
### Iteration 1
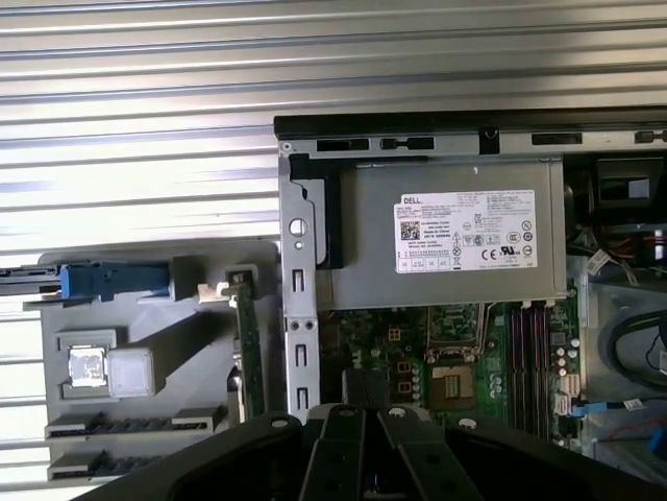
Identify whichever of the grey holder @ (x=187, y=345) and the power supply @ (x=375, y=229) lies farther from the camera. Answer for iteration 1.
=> the grey holder

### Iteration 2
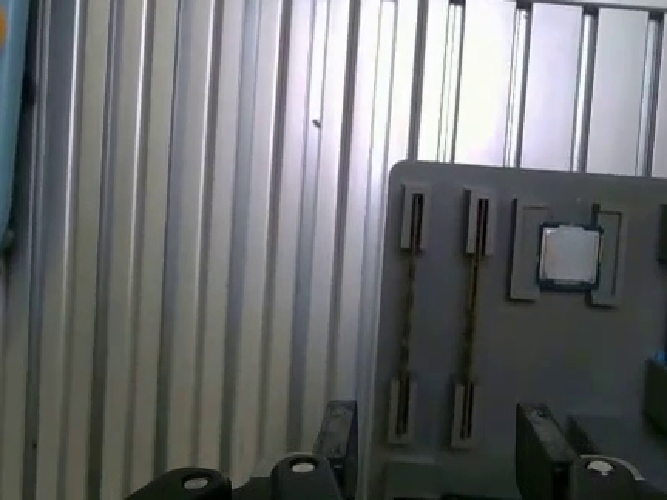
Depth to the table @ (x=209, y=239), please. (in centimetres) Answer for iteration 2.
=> 37.1 centimetres

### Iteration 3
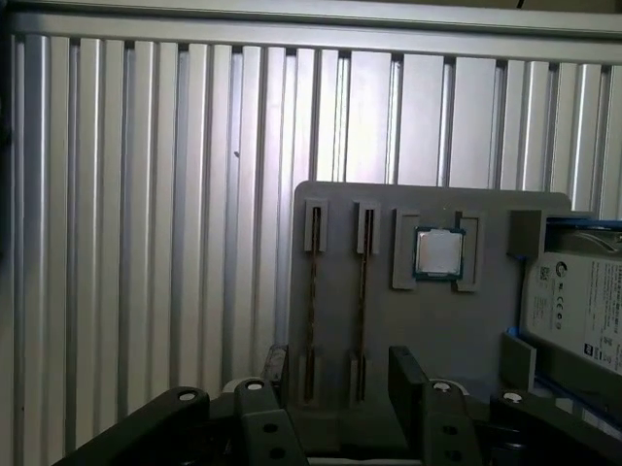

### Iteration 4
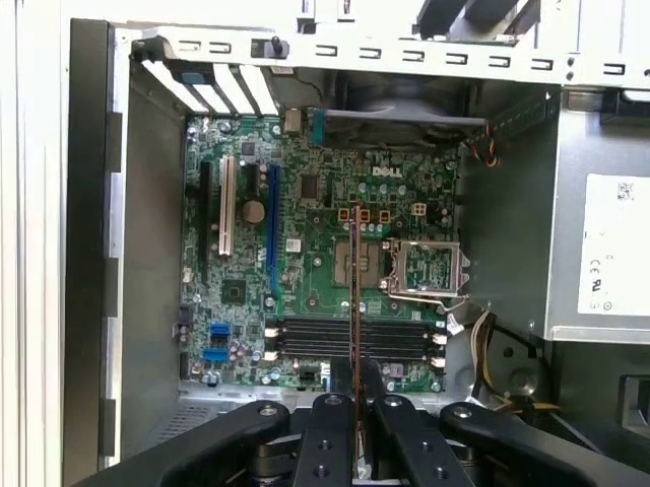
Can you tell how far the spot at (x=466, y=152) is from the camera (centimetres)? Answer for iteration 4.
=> 36.3 centimetres
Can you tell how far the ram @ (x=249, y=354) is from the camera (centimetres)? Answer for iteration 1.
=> 31.6 centimetres
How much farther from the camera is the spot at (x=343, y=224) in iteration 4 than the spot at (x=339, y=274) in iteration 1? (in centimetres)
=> 13.4 centimetres
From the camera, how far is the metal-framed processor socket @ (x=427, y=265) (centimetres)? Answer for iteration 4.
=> 36.6 centimetres
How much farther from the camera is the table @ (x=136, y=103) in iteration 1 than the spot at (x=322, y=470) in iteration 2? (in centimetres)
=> 27.0 centimetres
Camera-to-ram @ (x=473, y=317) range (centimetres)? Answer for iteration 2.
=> 34.7 centimetres
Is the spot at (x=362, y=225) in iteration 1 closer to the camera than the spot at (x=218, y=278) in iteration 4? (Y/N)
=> Y
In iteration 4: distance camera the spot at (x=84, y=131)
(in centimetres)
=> 20.4 centimetres
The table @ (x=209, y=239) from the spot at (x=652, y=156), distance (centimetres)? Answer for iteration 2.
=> 26.7 centimetres
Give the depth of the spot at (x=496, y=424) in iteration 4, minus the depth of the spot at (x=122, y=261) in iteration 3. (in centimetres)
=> -18.7 centimetres
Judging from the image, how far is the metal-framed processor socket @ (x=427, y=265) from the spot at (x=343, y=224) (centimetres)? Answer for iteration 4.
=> 8.5 centimetres
